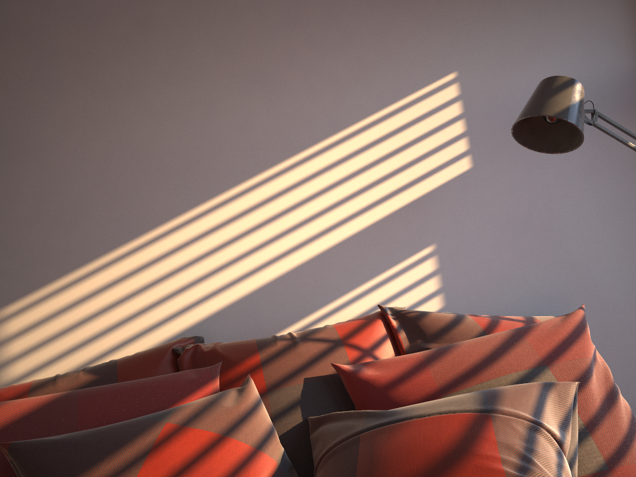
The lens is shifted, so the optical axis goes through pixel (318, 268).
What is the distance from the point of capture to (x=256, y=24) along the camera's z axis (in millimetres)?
2016

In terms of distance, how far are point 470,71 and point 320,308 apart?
1076 millimetres

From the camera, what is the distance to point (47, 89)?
1903 millimetres

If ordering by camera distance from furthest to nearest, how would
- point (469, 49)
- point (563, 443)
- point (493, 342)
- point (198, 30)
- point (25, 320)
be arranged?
point (469, 49)
point (198, 30)
point (25, 320)
point (493, 342)
point (563, 443)

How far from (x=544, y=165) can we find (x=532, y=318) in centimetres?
64

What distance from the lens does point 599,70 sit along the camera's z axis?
218cm

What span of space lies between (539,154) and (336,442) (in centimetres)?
146

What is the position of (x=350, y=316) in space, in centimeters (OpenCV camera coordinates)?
(12, 17, 198)

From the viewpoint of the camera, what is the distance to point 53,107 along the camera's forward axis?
1.90 meters

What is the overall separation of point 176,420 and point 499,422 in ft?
2.34

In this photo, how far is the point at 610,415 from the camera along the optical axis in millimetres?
1293

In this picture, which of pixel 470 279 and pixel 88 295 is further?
pixel 470 279

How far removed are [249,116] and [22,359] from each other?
1138mm

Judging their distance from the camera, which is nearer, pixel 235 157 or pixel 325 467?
pixel 325 467

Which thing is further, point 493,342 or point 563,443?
point 493,342

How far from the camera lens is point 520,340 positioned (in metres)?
1.47

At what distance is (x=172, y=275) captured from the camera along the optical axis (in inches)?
75.2

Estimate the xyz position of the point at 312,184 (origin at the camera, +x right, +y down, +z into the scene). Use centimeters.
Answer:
(-2, -30, 200)

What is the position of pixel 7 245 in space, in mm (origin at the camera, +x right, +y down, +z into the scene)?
(-1043, -78, 1850)

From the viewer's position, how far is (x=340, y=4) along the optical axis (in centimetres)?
206

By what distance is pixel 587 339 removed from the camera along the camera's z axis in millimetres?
1460

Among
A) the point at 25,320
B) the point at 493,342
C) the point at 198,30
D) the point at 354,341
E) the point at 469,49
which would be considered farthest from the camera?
the point at 469,49

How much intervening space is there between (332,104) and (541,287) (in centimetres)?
104
